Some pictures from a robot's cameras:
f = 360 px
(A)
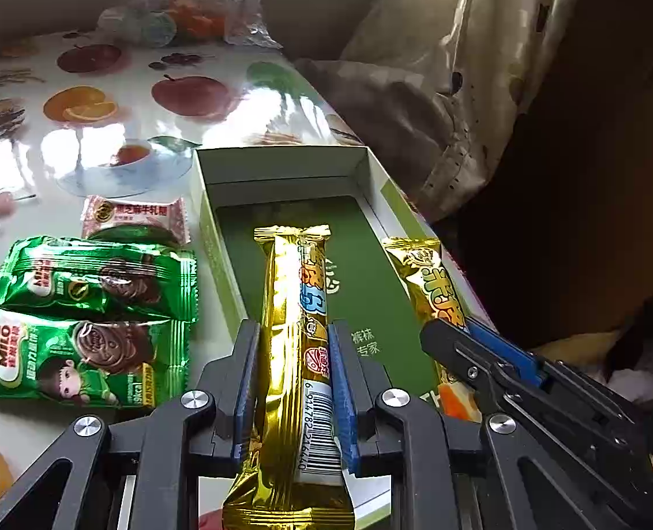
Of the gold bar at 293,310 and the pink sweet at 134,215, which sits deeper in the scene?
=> The pink sweet.
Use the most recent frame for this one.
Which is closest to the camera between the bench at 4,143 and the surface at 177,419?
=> The surface at 177,419.
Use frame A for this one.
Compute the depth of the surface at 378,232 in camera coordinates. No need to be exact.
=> Roughly 28 cm.
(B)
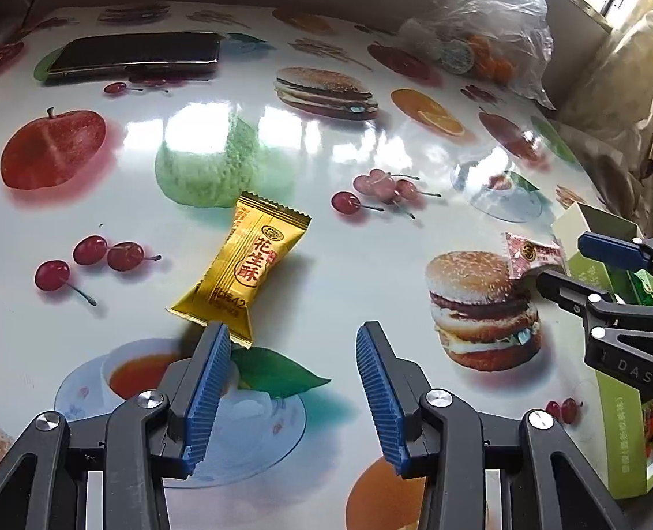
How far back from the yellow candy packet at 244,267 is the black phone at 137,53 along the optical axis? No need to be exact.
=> Roughly 8 cm.
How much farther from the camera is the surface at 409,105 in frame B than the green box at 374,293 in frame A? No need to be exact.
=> 6 cm.
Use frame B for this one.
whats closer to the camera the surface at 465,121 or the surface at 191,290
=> The surface at 191,290.
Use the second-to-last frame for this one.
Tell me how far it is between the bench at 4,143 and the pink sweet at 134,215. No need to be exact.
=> Roughly 17 cm.
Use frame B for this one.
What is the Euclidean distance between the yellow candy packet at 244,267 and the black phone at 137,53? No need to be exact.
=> Roughly 24 cm.
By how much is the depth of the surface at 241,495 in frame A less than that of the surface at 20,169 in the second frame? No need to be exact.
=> 8 cm.
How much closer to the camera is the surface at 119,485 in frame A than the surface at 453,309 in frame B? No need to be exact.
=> 14 cm.
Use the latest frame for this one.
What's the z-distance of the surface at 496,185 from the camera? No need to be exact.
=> Roughly 28 cm.
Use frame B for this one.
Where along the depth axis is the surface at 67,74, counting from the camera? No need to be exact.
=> Roughly 21 cm.
